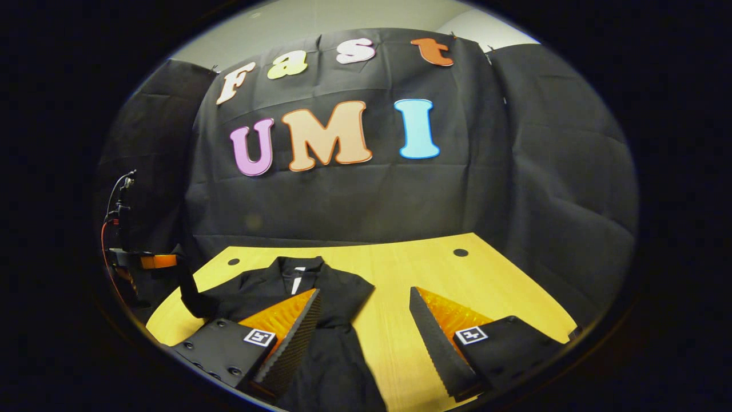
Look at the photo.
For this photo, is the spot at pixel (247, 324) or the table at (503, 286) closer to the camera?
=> The nearer one is the spot at pixel (247, 324).
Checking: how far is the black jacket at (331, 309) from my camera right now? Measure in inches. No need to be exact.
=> The camera is 14 in from the black jacket at (331, 309).
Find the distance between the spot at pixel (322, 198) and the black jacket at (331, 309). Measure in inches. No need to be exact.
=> I get 22 in.
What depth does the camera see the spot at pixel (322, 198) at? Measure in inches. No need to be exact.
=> Roughly 31 in.
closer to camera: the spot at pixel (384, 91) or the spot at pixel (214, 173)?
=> The spot at pixel (384, 91) sits closer.
